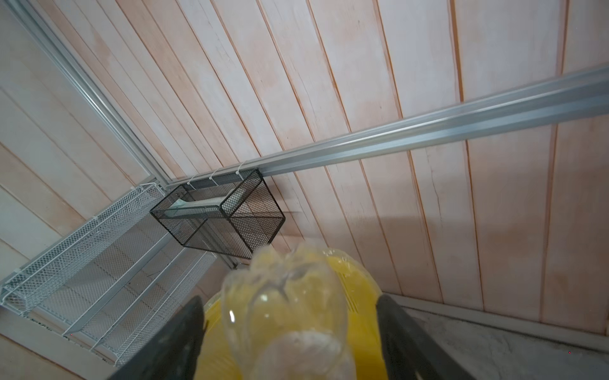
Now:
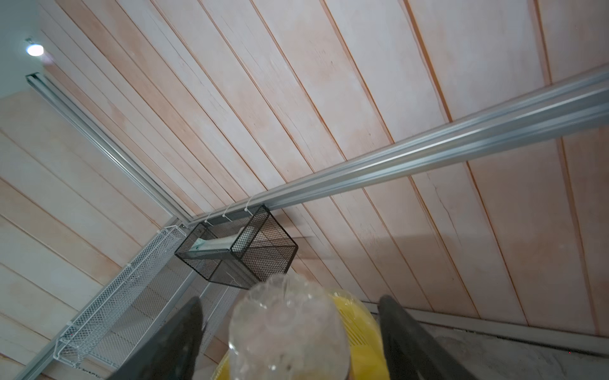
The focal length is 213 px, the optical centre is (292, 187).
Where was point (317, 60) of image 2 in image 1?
[343, 17]
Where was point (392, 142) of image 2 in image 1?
[401, 118]
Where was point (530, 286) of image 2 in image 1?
[493, 274]
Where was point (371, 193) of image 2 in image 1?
[368, 170]
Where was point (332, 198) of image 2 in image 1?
[328, 171]
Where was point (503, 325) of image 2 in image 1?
[463, 309]
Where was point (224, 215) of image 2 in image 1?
[210, 177]
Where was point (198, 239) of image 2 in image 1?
[178, 200]
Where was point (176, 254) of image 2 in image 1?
[152, 212]
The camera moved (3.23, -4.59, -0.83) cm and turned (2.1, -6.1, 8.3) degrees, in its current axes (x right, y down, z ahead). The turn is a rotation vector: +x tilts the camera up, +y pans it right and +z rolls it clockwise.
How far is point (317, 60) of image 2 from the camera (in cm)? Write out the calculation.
In image 1: (343, 17)
Lens distortion: small, but non-square pixels can throw off triangulation
Depth by eye ≈ 27.8 cm
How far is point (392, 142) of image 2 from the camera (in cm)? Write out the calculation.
In image 1: (401, 118)
Lens distortion: small
Corrected for the turn = (401, 118) rotated by (-2.1, 6.1, -8.3) degrees = (418, 105)
Parallax in y = 105 − 142 = -37 px
Pixels from centre = 105 − 187 = -82 px
Depth = (focal length × move down − pixels from centre × move ahead) ÷ parallax = (213 × (-4.59) − (-82) × (-0.83)) ÷ (-37) = (-977.67 − 68.06) ÷ (-37) = -1045.73 ÷ (-37) = 28.3 cm
